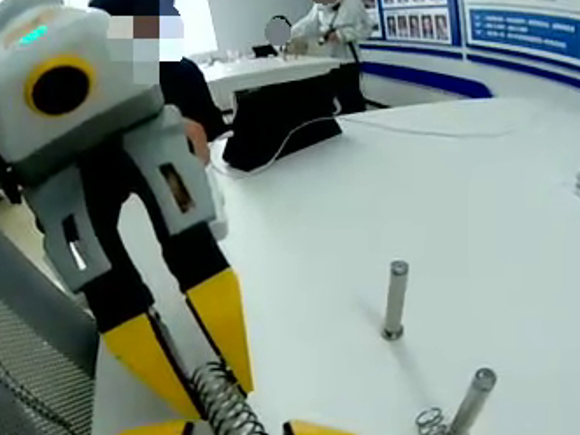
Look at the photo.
need distance pixel (360, 183) to pixel (81, 211)
Report lengths in metres. 0.382m.
how far away is pixel (134, 216) from pixel (377, 72)
Report lengths in metres. 3.693m.
Which of pixel (0, 321) and pixel (360, 183) is at the front, depth-wise? Pixel (0, 321).
the depth at pixel (353, 186)? Report lengths in metres. 0.466m.
Pixel (0, 321) to pixel (353, 186), how far? Report lengths in metres. 0.410m.
